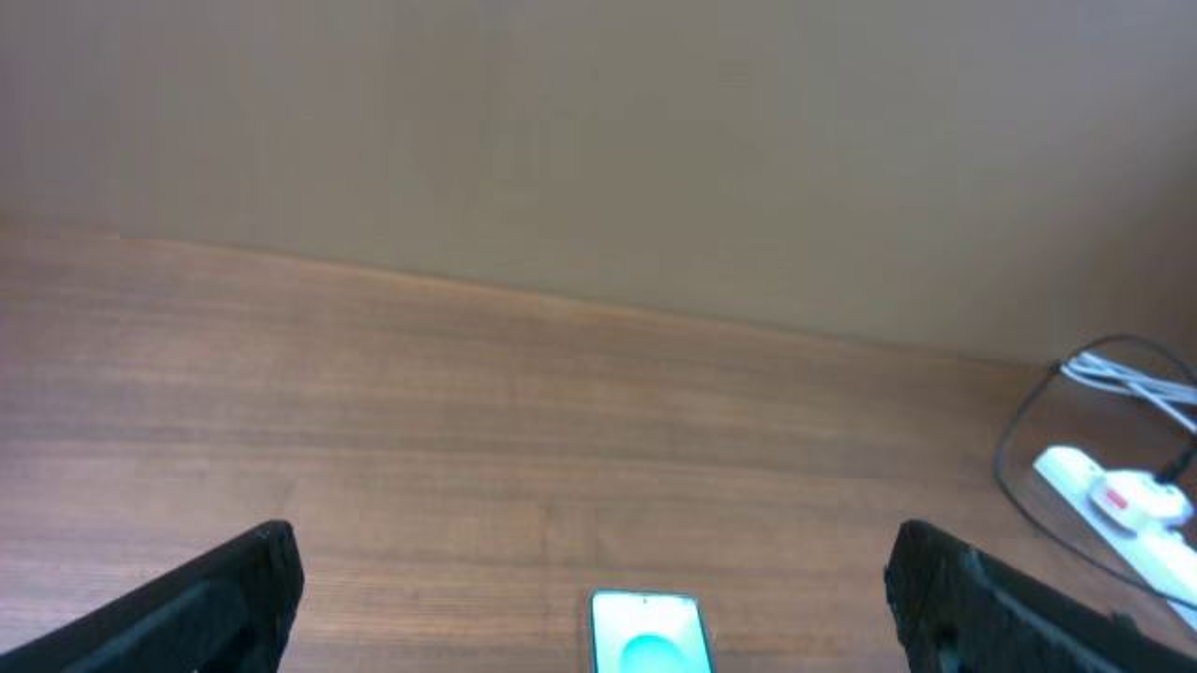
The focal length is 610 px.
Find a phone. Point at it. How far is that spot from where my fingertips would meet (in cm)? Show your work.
Where the fingertips would meet: pixel (594, 552), depth: about 9.5 cm
Phone: pixel (646, 625), depth: about 35.6 cm
Forward = object depth - fingertip depth = 35.6 - 9.5 = 26.1 cm
Right of the fingertips: about 2.8 cm
Down from the fingertips: about 13.6 cm
Straight-line distance = sqrt(forward^2 + right^2 + down^2) = sqrt(26.1^2 + 2.8^2 + 13.6^2) = 29.6 cm
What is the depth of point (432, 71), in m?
0.511
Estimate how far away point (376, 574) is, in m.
0.346
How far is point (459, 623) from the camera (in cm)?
33.5
